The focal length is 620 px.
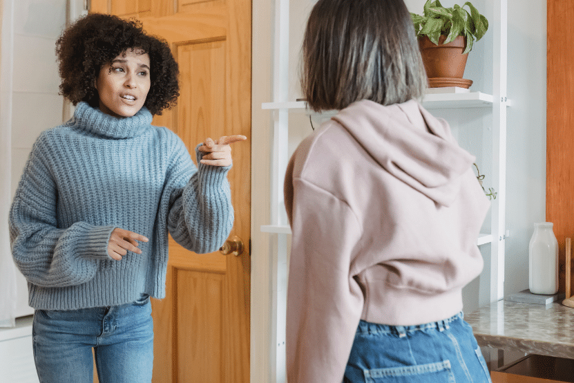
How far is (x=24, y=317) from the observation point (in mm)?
2299

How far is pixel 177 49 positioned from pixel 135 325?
121 centimetres

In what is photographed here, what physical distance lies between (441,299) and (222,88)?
1421 millimetres

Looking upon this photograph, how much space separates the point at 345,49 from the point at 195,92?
1354 mm

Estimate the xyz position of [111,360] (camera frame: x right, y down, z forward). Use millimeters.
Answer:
(-394, 379, 1381)

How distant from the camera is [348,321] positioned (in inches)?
35.0

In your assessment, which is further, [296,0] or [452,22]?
[296,0]

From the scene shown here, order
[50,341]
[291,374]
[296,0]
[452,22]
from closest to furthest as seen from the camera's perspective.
[291,374]
[50,341]
[452,22]
[296,0]

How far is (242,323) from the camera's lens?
2.16 metres

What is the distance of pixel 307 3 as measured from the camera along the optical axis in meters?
2.06

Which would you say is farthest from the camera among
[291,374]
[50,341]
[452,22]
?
[452,22]

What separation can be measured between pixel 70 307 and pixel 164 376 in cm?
108

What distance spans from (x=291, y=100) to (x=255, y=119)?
15cm

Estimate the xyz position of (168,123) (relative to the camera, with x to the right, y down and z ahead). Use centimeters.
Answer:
(-44, -26, 232)

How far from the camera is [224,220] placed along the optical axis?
1.39 m

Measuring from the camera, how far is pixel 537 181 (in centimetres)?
186

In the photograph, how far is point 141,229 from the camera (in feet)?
4.72

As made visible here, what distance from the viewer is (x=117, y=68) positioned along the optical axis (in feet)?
4.85

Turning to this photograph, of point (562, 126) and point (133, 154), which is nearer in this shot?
point (133, 154)

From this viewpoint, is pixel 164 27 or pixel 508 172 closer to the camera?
pixel 508 172

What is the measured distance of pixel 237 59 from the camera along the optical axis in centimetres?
214

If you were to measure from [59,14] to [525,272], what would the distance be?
1910 mm

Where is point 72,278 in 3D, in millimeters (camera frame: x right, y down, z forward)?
(-461, 186, 1322)
